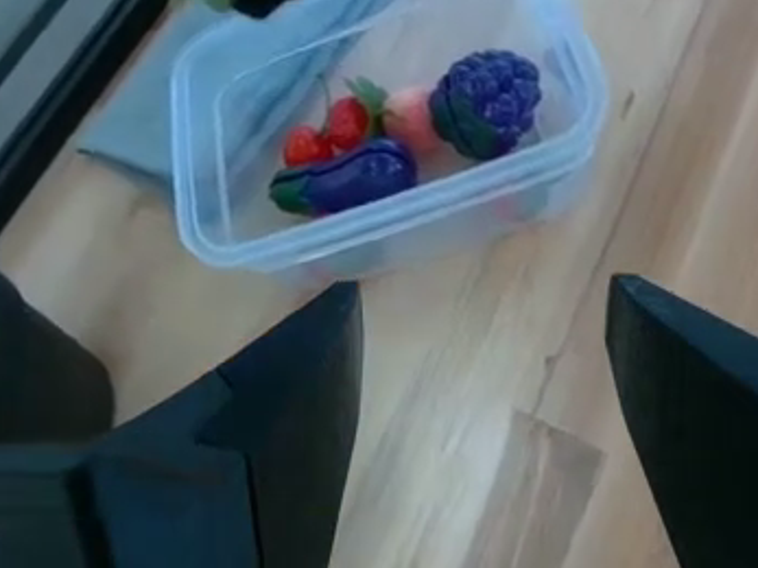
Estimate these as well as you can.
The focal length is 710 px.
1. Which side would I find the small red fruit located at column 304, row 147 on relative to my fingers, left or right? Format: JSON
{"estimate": "left"}
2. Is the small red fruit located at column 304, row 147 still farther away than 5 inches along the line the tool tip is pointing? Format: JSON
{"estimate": true}
